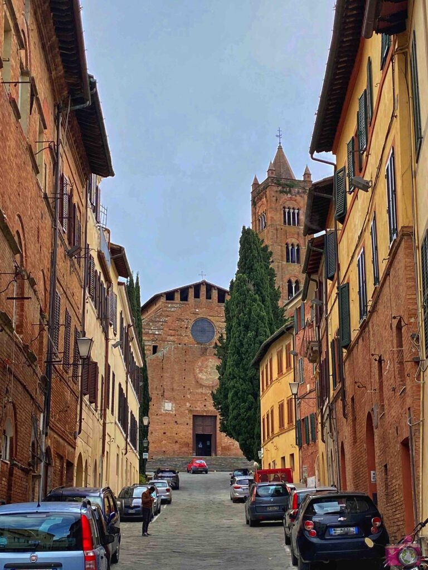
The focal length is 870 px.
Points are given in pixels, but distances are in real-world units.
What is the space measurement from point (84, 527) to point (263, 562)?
7.99 m

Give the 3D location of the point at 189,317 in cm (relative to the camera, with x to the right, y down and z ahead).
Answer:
(-224, 289, 7844)

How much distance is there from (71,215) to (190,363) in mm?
54838

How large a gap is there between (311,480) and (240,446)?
18.7 m

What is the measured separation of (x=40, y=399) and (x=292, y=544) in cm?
630

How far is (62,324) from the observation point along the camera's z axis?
21.6 metres

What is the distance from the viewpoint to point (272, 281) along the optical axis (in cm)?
6341

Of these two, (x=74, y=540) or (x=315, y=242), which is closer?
(x=74, y=540)

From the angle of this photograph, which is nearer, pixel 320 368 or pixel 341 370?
pixel 341 370

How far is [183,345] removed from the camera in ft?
256

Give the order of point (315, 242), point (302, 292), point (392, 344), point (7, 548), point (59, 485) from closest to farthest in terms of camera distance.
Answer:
1. point (7, 548)
2. point (392, 344)
3. point (59, 485)
4. point (315, 242)
5. point (302, 292)

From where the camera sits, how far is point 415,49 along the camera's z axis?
41.8ft

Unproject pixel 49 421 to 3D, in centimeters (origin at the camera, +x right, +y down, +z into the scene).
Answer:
(-372, 309, 1969)

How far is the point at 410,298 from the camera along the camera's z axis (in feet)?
43.7

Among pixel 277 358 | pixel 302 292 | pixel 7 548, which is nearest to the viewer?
pixel 7 548

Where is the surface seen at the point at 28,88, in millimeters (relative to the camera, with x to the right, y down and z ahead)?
(-3627, -3845, 17016)

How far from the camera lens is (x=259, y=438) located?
54281 millimetres

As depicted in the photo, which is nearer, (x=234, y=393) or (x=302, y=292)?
(x=302, y=292)

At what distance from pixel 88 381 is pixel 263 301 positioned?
114 feet

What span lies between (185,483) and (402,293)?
4533 centimetres

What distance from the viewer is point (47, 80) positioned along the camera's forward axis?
1958 cm

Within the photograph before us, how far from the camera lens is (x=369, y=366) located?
18.2 m

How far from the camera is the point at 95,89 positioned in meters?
21.7
